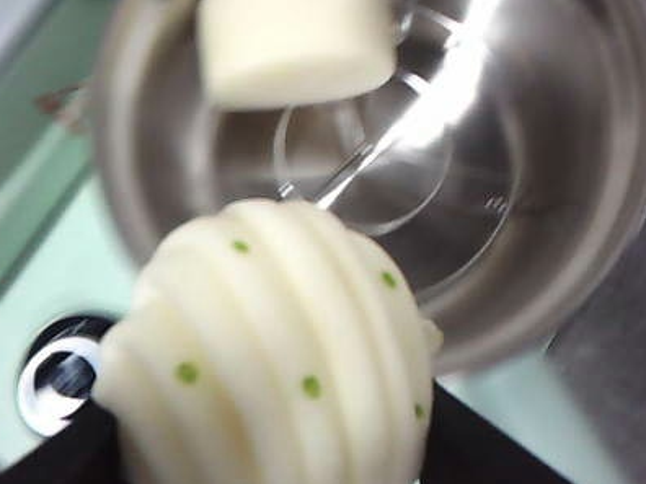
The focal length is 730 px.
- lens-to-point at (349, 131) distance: 10.3in
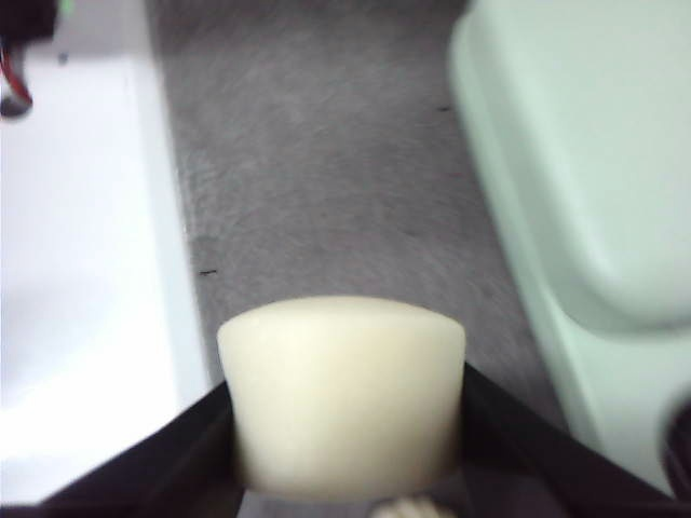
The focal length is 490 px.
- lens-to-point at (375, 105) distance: 10.6in
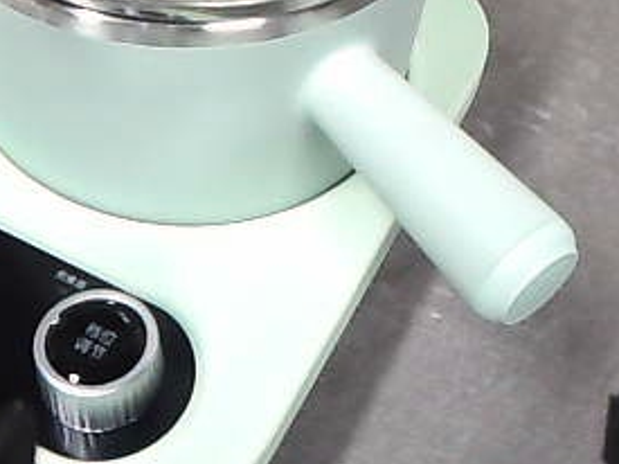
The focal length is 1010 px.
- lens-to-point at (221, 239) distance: 12.3in
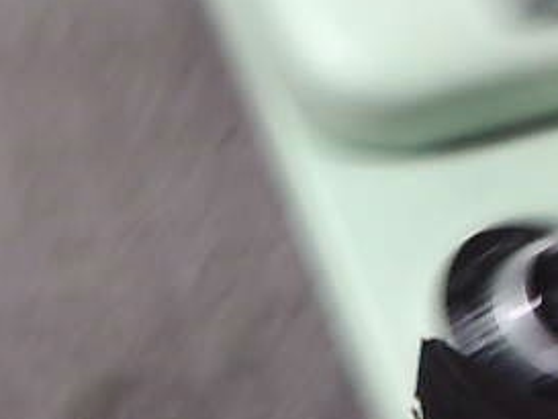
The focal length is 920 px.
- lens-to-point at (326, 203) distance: 9.1in
